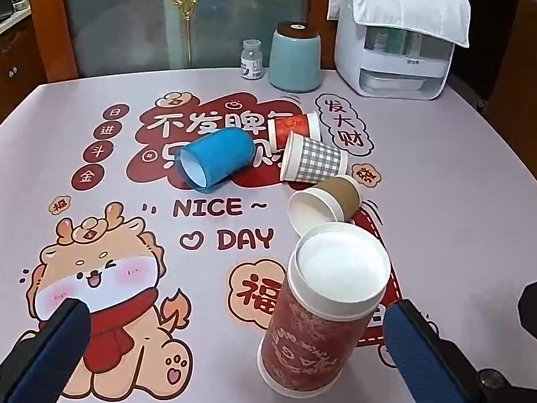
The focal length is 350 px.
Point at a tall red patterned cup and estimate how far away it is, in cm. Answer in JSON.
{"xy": [336, 278], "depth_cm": 19.9}
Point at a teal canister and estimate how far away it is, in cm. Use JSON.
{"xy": [296, 41], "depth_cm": 63.5}
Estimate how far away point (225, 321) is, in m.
0.354
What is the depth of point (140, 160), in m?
0.551
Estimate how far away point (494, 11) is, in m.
1.818
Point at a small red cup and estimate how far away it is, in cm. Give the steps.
Pixel: (305, 125)
Edge pixels: (269, 136), (319, 127)
Size in pixels = √((319 - 269)² + (136 - 127)²) = 51 px
Actual size ≈ 7.9 cm
Depth = focal length · actual size / size in pixels = 350 · 7.9 / 51 = 54.2 cm
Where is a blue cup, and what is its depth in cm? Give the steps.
Pixel: (214, 156)
Edge pixels: (184, 177), (246, 132)
Size in pixels = √((246 - 184)² + (177 - 132)²) = 77 px
Actual size ≈ 11.3 cm
Depth = focal length · actual size / size in pixels = 350 · 11.3 / 77 = 51.4 cm
